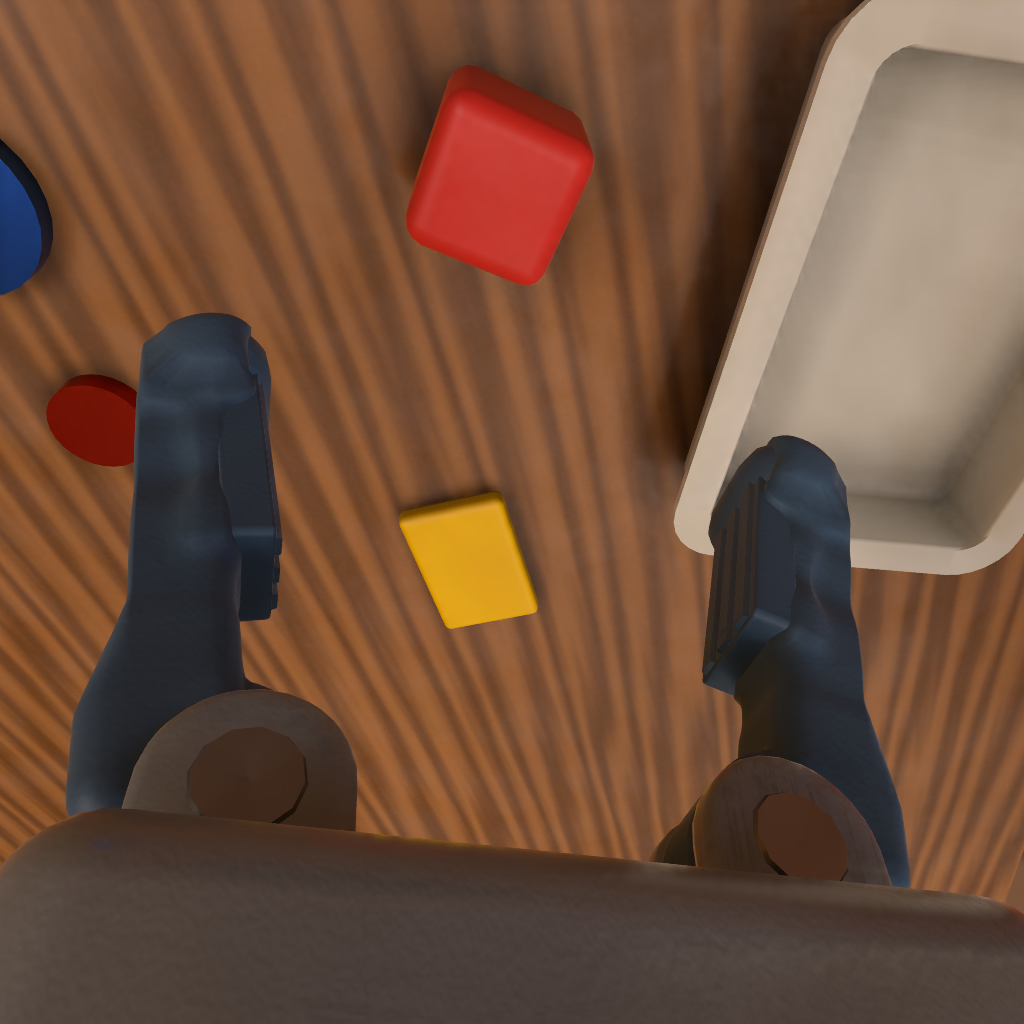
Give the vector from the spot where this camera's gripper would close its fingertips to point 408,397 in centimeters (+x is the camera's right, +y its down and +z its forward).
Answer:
(-4.7, -4.0, 23.2)

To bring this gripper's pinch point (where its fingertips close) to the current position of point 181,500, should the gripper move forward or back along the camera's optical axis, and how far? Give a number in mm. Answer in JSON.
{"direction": "back", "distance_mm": 38}

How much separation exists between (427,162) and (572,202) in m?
0.048

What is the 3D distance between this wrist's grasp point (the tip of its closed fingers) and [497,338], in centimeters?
22.4

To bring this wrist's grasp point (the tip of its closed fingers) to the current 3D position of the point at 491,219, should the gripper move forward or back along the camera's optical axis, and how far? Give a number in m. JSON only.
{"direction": "forward", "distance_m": 0.131}

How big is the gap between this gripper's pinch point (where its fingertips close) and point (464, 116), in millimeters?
156

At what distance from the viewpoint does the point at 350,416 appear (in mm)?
361

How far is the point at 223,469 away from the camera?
0.089m

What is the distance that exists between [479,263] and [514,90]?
58 millimetres

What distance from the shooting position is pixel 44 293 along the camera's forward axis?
32.0 cm

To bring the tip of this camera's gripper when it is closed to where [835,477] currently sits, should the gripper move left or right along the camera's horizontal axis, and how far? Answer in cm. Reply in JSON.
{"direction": "right", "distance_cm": 5.0}

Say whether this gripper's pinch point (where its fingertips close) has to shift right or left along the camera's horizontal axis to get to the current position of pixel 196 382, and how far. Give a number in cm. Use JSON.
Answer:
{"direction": "left", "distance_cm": 3.9}

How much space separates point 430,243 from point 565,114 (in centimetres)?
6.5

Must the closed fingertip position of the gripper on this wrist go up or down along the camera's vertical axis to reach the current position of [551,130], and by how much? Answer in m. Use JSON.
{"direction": "up", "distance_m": 0.107}

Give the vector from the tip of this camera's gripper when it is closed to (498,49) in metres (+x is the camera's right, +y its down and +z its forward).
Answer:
(-0.004, -0.148, 0.145)

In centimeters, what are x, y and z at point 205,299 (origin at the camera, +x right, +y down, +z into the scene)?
(-12.9, -9.0, 32.3)

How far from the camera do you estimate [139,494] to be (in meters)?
0.085

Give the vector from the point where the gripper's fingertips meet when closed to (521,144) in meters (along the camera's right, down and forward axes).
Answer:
(0.003, -0.102, 0.116)

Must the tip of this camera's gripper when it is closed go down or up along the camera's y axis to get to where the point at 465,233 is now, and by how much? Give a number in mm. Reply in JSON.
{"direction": "up", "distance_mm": 80}

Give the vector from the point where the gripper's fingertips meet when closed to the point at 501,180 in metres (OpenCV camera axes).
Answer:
(-0.003, -0.093, 0.123)
